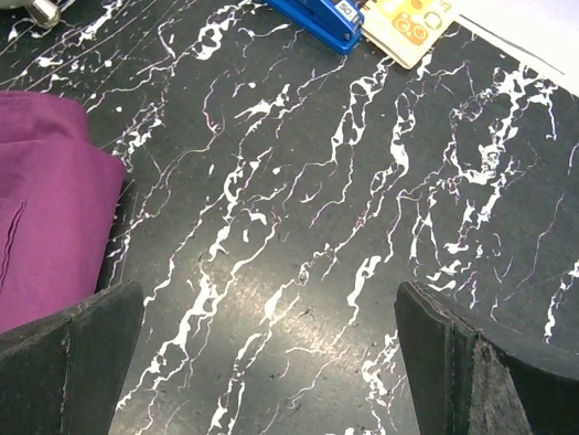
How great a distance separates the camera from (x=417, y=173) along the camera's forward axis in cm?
42.1

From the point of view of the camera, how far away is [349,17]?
41.7 centimetres

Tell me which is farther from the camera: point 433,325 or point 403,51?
point 403,51

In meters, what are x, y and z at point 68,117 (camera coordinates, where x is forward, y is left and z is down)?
(0.313, 0.158, -0.071)

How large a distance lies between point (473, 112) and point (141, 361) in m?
0.40

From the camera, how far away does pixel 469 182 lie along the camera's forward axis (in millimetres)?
425

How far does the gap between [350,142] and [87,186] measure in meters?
0.24

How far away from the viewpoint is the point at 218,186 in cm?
39.4

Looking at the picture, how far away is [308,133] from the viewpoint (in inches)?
16.49

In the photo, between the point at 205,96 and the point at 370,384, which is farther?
the point at 205,96

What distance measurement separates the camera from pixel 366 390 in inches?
14.18

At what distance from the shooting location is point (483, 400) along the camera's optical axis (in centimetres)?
8.4

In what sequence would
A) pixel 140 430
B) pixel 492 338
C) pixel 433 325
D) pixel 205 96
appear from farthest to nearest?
pixel 205 96, pixel 140 430, pixel 433 325, pixel 492 338

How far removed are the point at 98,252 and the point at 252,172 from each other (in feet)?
0.49

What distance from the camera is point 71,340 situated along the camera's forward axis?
0.314ft

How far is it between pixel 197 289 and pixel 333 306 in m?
0.12

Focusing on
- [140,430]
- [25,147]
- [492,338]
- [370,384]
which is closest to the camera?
[492,338]

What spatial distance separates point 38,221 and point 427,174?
333 mm

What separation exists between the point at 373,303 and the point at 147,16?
350mm

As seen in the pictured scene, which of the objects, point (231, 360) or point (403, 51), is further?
point (403, 51)

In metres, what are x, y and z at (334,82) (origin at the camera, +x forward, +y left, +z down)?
(0.437, -0.045, -0.134)

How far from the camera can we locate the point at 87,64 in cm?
41.1

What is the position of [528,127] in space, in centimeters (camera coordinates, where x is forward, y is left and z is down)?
(45.0, -24.8, -9.3)
